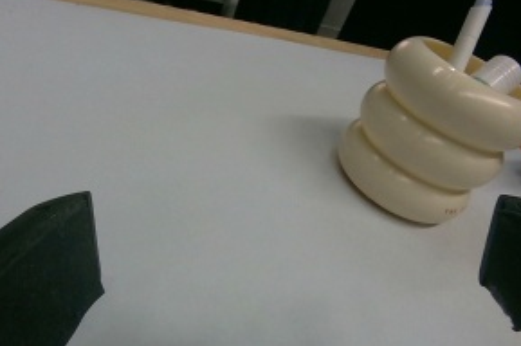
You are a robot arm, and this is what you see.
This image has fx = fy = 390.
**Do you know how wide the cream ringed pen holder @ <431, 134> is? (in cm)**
9.6 cm.

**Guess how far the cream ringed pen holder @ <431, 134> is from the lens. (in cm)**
23.5 cm.

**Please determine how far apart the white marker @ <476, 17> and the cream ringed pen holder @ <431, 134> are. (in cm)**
8.9 cm.

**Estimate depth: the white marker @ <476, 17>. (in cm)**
25.2 cm.

